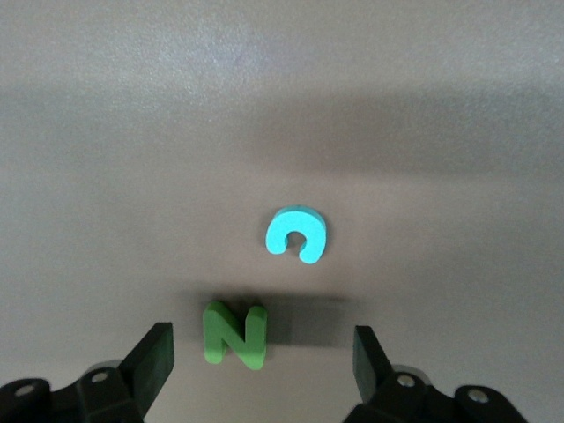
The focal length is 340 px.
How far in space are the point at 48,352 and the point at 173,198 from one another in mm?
122

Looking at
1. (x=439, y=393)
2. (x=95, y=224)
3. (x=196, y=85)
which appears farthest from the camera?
(x=95, y=224)

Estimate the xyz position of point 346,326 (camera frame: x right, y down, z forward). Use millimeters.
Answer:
(29, 53, 162)

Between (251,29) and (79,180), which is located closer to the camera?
(251,29)

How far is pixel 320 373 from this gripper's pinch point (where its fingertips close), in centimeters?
3.5

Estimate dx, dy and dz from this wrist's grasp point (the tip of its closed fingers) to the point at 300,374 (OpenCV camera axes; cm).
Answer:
(1.8, 1.9, 1.0)

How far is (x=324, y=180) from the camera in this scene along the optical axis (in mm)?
141

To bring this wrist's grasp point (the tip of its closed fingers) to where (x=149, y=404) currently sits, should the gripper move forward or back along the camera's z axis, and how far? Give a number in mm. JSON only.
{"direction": "back", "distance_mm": 37}

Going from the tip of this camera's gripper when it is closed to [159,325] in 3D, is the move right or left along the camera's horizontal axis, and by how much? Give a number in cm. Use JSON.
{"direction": "left", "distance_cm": 4.3}

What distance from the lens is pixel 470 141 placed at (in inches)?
5.12

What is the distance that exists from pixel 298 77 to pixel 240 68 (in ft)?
0.074

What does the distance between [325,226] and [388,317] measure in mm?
55

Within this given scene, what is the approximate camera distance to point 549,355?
0.156 meters

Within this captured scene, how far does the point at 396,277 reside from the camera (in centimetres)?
15.1

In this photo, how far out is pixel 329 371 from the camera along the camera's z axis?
17.2 cm

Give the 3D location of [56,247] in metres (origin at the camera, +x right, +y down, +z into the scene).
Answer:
(-0.111, 0.015, 0.164)

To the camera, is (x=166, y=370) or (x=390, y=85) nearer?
(x=390, y=85)

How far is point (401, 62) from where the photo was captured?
12.4 cm

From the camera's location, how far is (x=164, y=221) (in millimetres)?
154

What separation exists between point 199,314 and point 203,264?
0.028 meters

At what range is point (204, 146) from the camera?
14.1 cm

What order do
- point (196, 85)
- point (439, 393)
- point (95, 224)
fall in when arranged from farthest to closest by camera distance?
point (95, 224) → point (196, 85) → point (439, 393)

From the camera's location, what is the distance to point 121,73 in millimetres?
135

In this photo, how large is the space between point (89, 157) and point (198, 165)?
49 millimetres

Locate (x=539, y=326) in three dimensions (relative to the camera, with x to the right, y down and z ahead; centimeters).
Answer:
(11.4, 5.0, 15.2)

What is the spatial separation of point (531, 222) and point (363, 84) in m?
0.089

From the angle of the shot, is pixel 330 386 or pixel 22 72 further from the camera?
pixel 330 386
